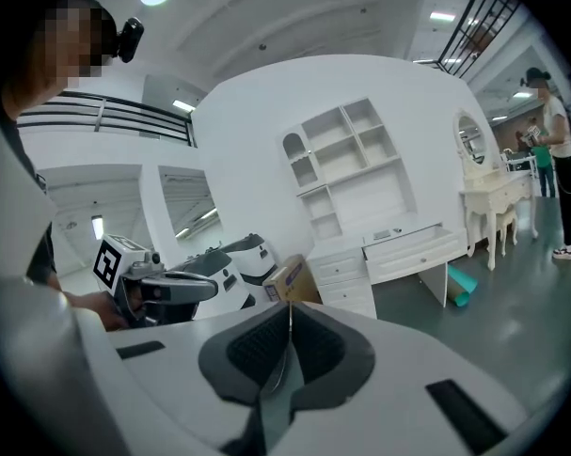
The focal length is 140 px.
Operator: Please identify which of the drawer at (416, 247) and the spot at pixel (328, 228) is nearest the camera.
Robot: drawer at (416, 247)
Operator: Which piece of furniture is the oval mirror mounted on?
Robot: The oval mirror is mounted on the white dressing table.
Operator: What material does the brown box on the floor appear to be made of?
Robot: The brown box appears to be made of cardboard.
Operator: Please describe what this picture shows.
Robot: The picture shows a wide-angle view from a gripper of a bright indoor space with a white desk and shelving unit, a white dressing table with a mirror, a person at the left holding a gripper device, and other people in the background at the right.
